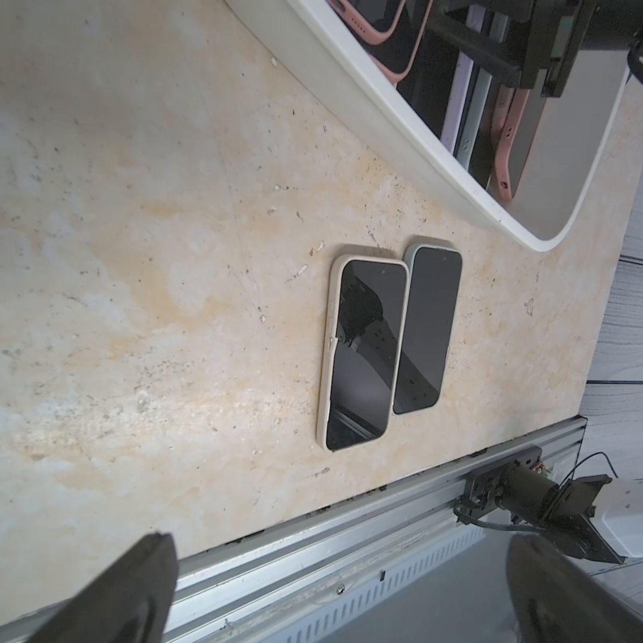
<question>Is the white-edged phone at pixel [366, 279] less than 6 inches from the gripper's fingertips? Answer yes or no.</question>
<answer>no</answer>
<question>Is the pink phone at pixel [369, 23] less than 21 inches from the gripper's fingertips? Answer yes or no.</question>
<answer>yes</answer>
